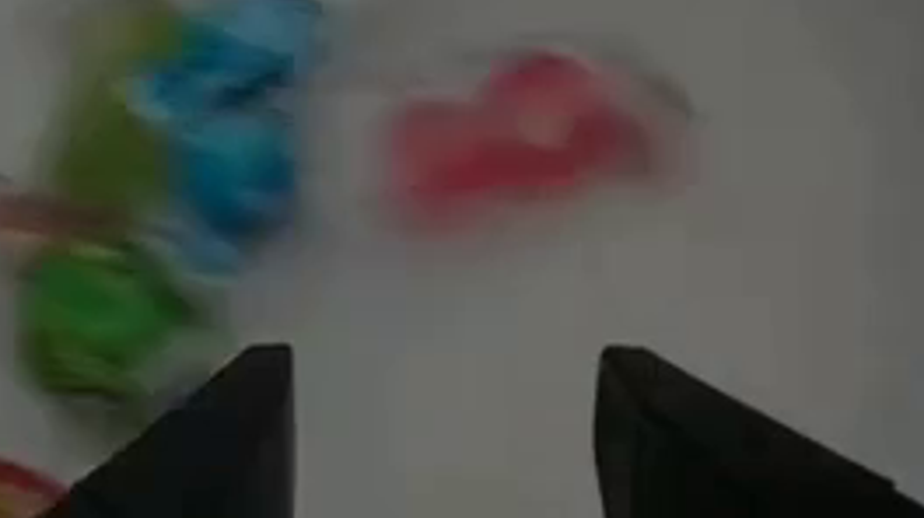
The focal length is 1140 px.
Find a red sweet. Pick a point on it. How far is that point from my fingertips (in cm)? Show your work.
Where the fingertips would meet: at (463, 407), depth ≈ 11.0 cm
Red sweet: at (523, 141), depth ≈ 20.3 cm
Ahead = object depth − fingertip depth = 20.3 − 11.0 = 9.3 cm
Right of the fingertips ≈ 1.9 cm
Down from the fingertips ≈ -3.1 cm
Total distance = √(ahead² + right² + down²) = √(9.3² + 1.9² + (-3.1)²) = 10.0 cm
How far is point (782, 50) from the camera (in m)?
0.221
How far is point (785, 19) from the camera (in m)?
0.225
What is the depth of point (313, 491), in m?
0.179
